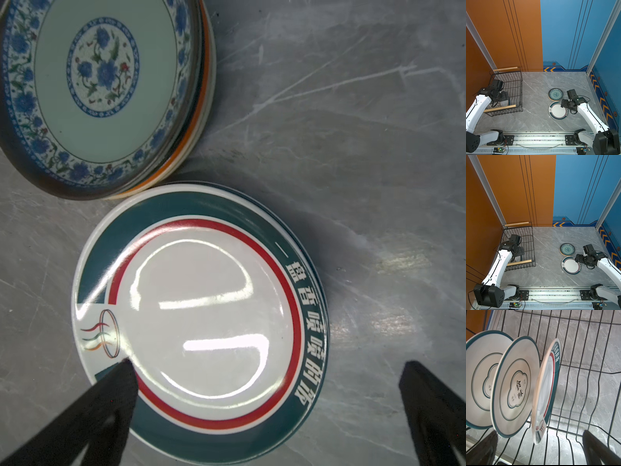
| alignment offset from the tool axis to the teal-patterned plate @ (95, 88) (millimeters) | 107 to the left, 86 up |
| fingertip advance needed to reach the teal-patterned plate @ (95, 88) (millimeters) | 118 |
